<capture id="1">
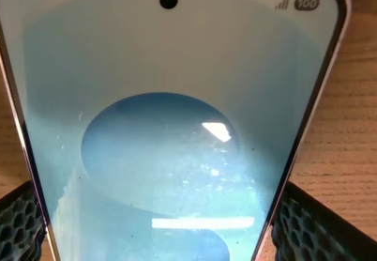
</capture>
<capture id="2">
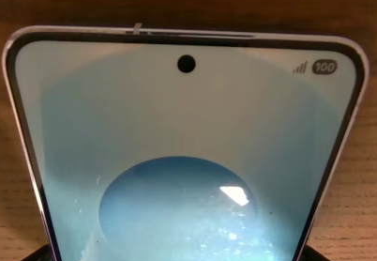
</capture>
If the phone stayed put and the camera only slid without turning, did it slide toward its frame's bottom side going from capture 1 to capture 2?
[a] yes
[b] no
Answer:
[b] no
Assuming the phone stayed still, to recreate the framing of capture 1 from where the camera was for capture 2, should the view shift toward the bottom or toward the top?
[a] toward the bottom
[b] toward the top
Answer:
[a] toward the bottom
